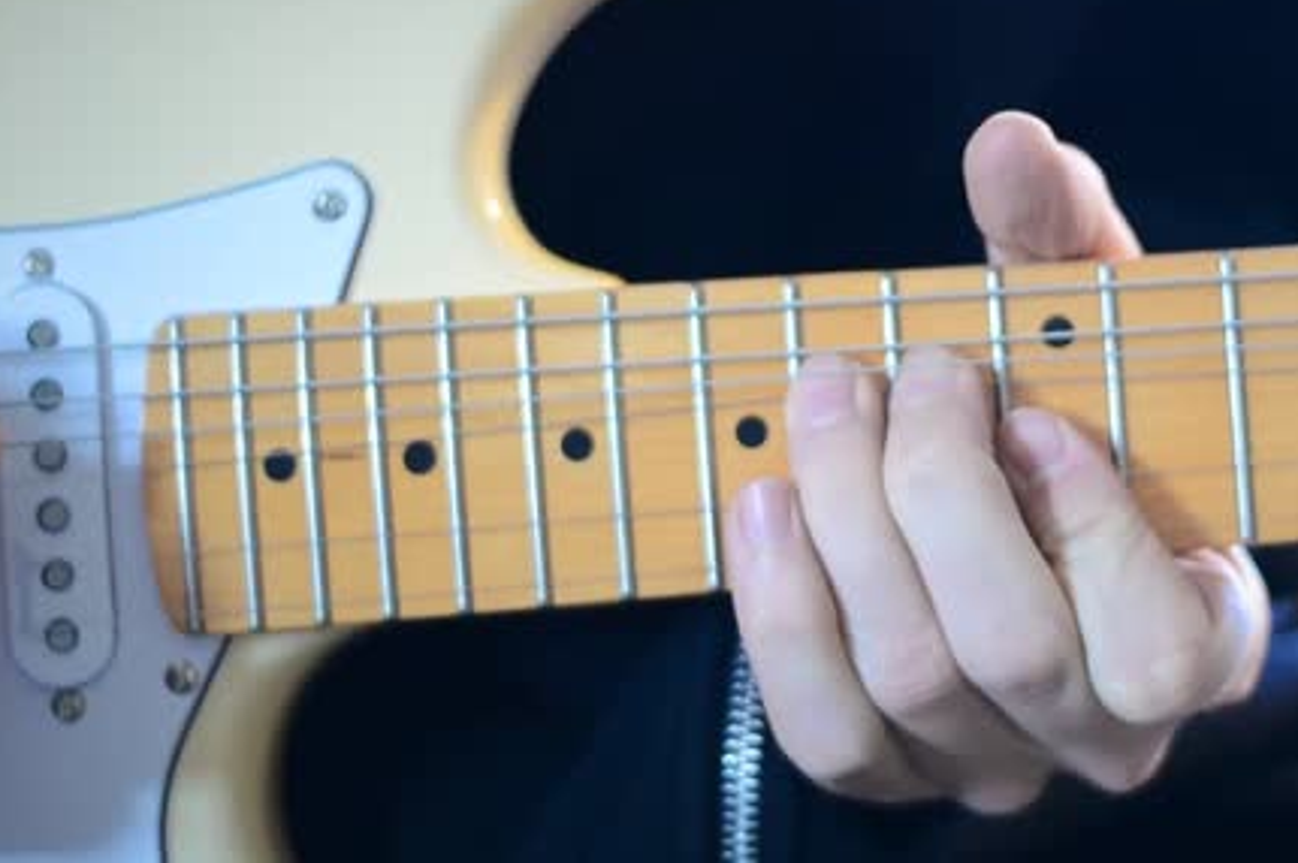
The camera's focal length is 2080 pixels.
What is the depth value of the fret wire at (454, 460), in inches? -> That's 13.9 inches.
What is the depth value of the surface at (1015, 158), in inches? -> That's 14.9 inches.
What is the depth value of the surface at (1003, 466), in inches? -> That's 13.6 inches.
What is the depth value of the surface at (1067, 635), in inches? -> That's 13.5 inches.
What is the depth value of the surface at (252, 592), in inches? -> That's 14.0 inches.
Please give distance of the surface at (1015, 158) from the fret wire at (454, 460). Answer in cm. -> roughly 11.4 centimeters
